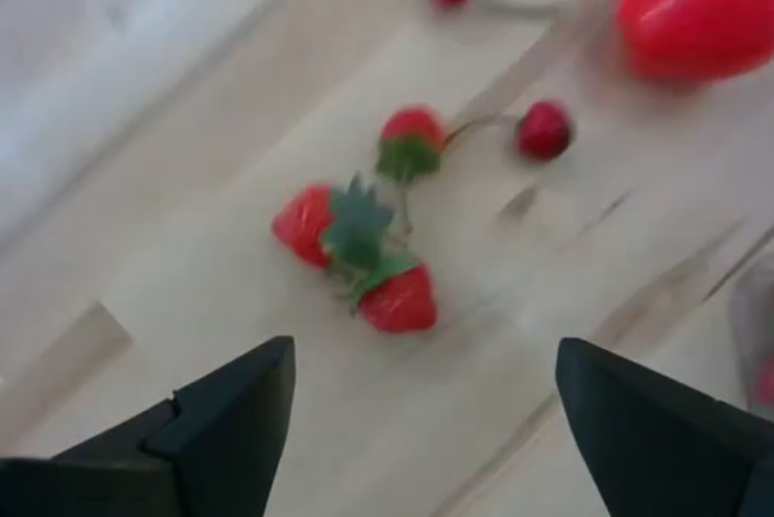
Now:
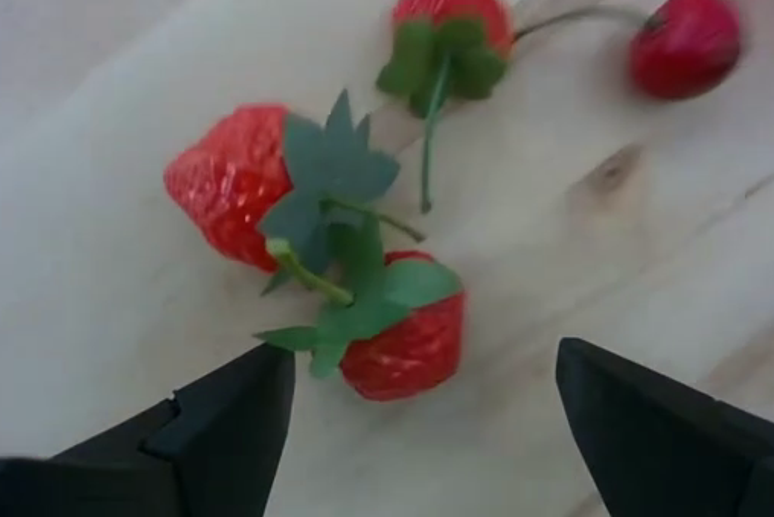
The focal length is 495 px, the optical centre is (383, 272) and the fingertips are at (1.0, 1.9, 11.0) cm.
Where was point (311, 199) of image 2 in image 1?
[345, 226]
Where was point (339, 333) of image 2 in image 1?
[358, 289]
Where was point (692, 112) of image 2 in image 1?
[563, 165]
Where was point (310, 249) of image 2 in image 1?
[345, 250]
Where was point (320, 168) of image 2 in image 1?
[347, 211]
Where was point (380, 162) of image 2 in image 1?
[383, 209]
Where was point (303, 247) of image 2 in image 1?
[341, 249]
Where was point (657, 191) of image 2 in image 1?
[549, 212]
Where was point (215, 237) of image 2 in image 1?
[297, 251]
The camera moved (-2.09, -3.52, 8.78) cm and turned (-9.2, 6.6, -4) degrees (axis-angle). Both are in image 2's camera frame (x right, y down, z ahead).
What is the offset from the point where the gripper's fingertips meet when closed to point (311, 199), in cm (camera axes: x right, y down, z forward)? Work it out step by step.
In image 1: (345, 226)
Lens distortion: small
Corrected for the turn = (345, 226) rotated by (9.2, -6.6, 4) degrees = (291, 138)
Shift in y = 138 - 199 = -61 px
Pixels from centre = 138 - 272 = -134 px
Depth = (focal length · move down - pixels from centre · move ahead) / shift = (495 · (-3.52) - (-134) · 8.78) / (-61) = (-1742.4 - (-1176.52)) / (-61) = -565.88 / (-61) = 9.3 cm
Right of the camera = (x - centre x) · depth / focal length = (311 - 383) · 9.3 / 495 = -1.4 cm
Down from the camera = (y - centre y) · depth / focal length = (199 - 272) · 9.3 / 495 = -1.4 cm
From the fingertips = (right, down, depth) - fingertips = (-1.4, -1.4, 9.3) - (1.0, 1.9, 11.0) = (-2.4, -3.3, -1.7) cm
Is that point where the fingertips would close? no
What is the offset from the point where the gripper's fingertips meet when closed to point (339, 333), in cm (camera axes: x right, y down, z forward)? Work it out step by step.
In image 1: (358, 289)
Lens distortion: small
Corrected for the turn = (358, 289) rotated by (9.2, -6.6, 4) degrees = (301, 205)
Shift in y = 205 - 333 = -128 px
Pixels from centre = 205 - 272 = -67 px
Depth = (focal length · move down - pixels from centre · move ahead) / shift = (495 · (-3.52) - (-67) · 8.78) / (-128) = (-1742.4 - (-588.26)) / (-128) = -1154.14 / (-128) = 9.0 cm
Right of the camera = (x - centre x) · depth / focal length = (339 - 383) · 9.0 / 495 = -0.8 cm
Down from the camera = (y - centre y) · depth / focal length = (333 - 272) · 9.0 / 495 = 1.1 cm
From the fingertips = (right, down, depth) - fingertips = (-0.8, 1.1, 9.0) - (1.0, 1.9, 11.0) = (-1.8, -0.8, -2.0) cm
Is that point where the fingertips would close? maybe
